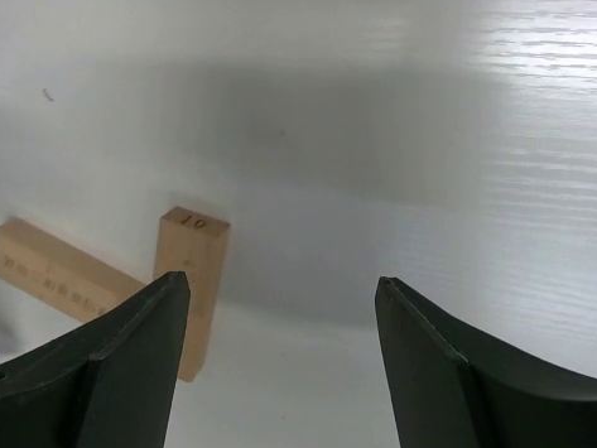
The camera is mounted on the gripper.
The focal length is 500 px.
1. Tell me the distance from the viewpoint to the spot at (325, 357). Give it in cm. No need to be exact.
21 centimeters from the camera.
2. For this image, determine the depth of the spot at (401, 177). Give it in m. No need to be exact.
Somewhere near 0.18 meters.
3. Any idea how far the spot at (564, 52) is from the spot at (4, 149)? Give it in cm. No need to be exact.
approx 22 centimeters
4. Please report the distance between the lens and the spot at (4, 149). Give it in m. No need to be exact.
0.21 meters from the camera.
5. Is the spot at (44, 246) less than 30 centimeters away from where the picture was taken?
yes
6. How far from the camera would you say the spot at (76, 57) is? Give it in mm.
I'd say 188 millimeters.
